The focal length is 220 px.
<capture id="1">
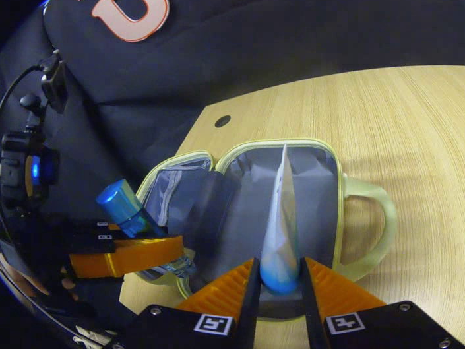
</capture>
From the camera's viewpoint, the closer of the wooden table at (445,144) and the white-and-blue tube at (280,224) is the white-and-blue tube.
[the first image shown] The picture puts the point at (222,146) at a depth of 55 centimeters.
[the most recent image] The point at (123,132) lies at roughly 76 centimeters from the camera.
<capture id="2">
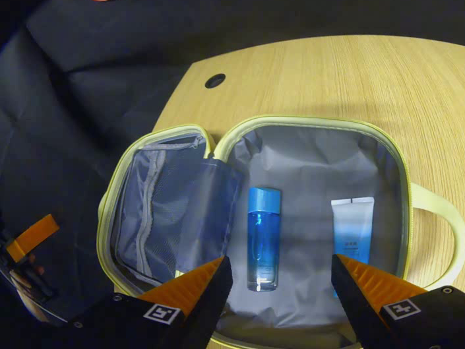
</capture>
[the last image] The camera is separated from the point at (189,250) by 23 centimeters.
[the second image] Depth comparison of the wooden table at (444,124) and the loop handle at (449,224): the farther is the wooden table.
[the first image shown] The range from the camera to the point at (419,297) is 14 centimeters.
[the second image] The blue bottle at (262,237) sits 23 centimeters from the camera.
